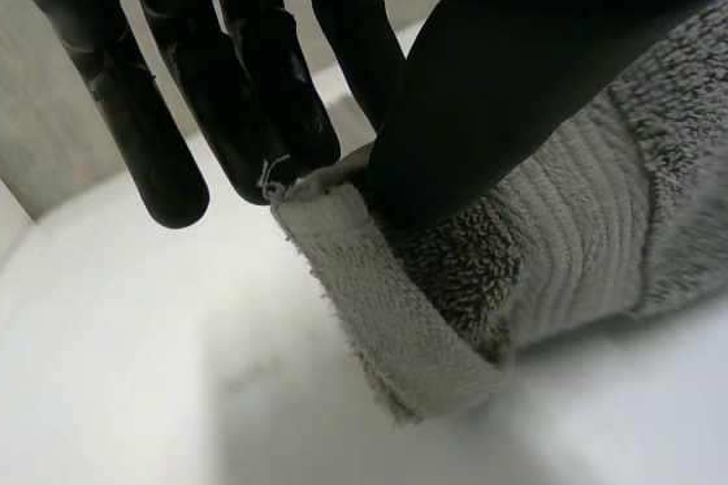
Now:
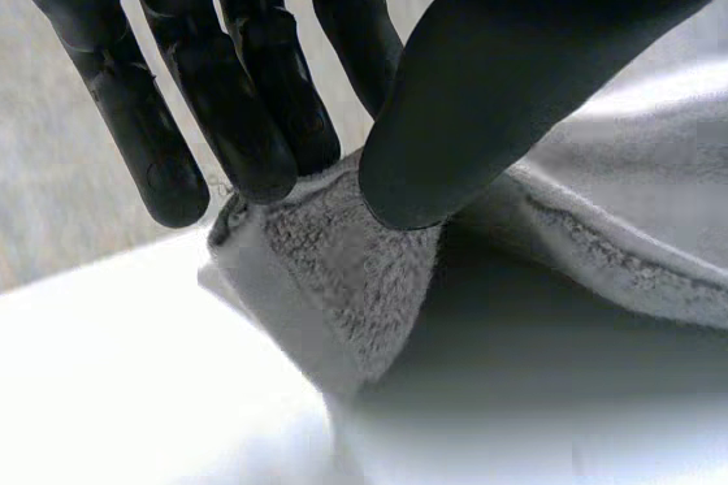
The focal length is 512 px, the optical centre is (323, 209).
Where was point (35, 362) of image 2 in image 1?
[119, 221]
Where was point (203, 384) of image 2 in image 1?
[239, 203]
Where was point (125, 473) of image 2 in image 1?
[191, 255]
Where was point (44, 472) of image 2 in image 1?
[139, 267]
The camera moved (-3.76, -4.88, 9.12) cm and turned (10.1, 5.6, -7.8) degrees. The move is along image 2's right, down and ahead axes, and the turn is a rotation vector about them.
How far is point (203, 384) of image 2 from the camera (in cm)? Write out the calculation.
In image 1: (239, 203)
Lens distortion: small
With the camera's turn undone = (239, 203) rotated by (-10.1, -5.6, 7.8) degrees = (181, 279)
Shift in y = 279 - 384 = -105 px
Pixels from centre = 279 - 209 = 70 px
Depth = (focal length * move down - pixels from centre * move ahead) / shift = (512 * (-4.88) - 70 * 9.12) / (-105) = (-2498.56 - 638.4) / (-105) = -3136.96 / (-105) = 29.9 cm
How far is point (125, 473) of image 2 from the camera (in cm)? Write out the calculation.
In image 1: (191, 255)
Lens distortion: small
With the camera's turn undone = (191, 255) rotated by (-10.1, -5.6, 7.8) degrees = (119, 328)
Shift in y = 328 - 473 = -145 px
Pixels from centre = 328 - 209 = 119 px
Depth = (focal length * move down - pixels from centre * move ahead) / shift = (512 * (-4.88) - 119 * 9.12) / (-145) = (-2498.56 - 1085.28) / (-145) = -3583.84 / (-145) = 24.7 cm
